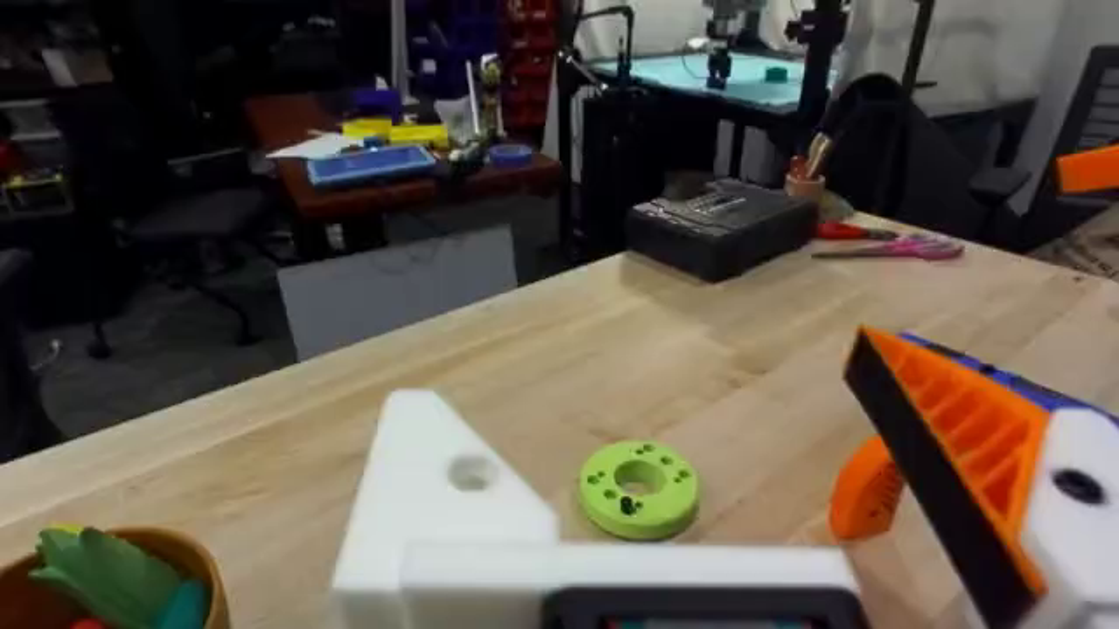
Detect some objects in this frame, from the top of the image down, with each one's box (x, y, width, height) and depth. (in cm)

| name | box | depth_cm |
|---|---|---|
| black office chair | [1016, 45, 103, 207] | 157.8 |
| black office chair | [820, 75, 208, 170] | 161.7 |
| black office chair | [51, 86, 227, 272] | 248.3 |
| yellow box | [341, 119, 51, 19] | 193.9 |
| yellow box | [388, 124, 61, 25] | 188.8 |
| blue tape roll | [488, 143, 45, 25] | 171.4 |
| blue tablet | [306, 145, 131, 42] | 152.4 |
| pencil cup | [785, 173, 40, 31] | 98.2 |
| black box | [626, 185, 192, 96] | 78.9 |
| white board | [278, 225, 240, 135] | 161.8 |
| pink scissors | [813, 234, 150, 26] | 87.8 |
| green round disc | [579, 440, 120, 100] | 48.7 |
| green plastic leaf | [80, 528, 102, 94] | 31.7 |
| green plastic leaf | [38, 529, 44, 44] | 30.8 |

